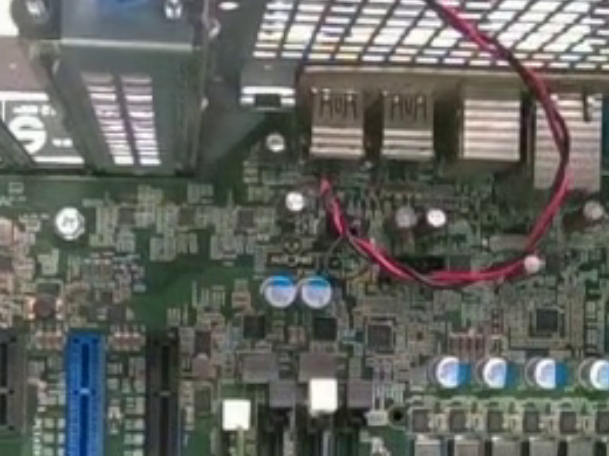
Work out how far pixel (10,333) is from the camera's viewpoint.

about 0.230 metres

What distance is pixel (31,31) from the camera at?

about 0.140 metres

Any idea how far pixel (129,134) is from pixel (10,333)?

about 0.067 metres

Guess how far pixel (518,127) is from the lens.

about 0.234 metres

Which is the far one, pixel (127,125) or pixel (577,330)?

pixel (577,330)

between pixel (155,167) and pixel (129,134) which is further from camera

pixel (155,167)

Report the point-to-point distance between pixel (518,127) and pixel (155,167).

about 0.090 metres

